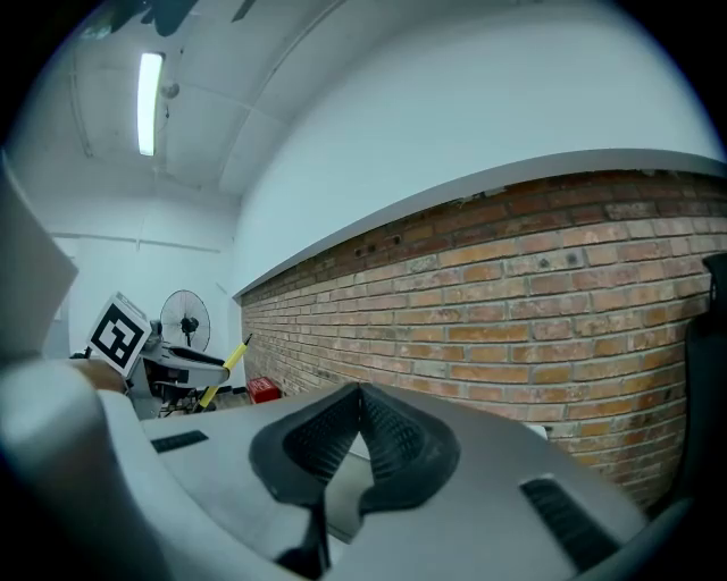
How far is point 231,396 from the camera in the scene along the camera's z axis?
5.679ft

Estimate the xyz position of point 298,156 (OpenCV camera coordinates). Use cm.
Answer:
(-44.5, -92.1, 94.2)

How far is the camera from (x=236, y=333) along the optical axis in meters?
2.03

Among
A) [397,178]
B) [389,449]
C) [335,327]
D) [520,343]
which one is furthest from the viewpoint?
[335,327]

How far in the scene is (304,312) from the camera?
0.97 meters

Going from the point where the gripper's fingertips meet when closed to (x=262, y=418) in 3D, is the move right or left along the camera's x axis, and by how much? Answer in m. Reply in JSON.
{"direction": "left", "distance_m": 0.038}

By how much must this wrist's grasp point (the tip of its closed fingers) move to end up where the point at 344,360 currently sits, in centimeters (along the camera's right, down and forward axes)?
(-8.0, 25.6, 63.2)

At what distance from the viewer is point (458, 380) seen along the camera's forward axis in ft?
1.44

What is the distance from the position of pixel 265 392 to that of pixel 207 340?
1.49 metres

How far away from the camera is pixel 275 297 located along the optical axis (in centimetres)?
126.1

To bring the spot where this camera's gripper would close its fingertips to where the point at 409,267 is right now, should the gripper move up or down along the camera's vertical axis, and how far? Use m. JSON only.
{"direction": "up", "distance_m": 0.137}

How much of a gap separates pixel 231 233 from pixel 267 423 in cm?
298.2

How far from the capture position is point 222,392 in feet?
5.70

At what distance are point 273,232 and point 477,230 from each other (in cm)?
114.1

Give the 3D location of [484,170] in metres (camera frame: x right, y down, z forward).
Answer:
(0.286, -0.288, 0.308)

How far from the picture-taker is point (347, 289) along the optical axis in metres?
0.76

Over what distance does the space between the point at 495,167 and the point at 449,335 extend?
463 mm

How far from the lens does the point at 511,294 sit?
37.2cm

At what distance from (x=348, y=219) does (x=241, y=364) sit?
2499mm

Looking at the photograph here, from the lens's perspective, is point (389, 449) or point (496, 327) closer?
point (389, 449)

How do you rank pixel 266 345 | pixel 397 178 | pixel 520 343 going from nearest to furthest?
pixel 520 343
pixel 397 178
pixel 266 345

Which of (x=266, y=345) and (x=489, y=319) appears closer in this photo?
(x=489, y=319)

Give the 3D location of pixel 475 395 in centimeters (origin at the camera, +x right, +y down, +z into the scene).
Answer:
(32.2, 30.1, 40.2)

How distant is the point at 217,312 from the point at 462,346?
2705mm

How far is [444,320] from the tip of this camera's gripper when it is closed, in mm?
456

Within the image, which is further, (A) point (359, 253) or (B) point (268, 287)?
(B) point (268, 287)

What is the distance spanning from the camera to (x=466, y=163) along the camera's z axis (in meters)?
0.33
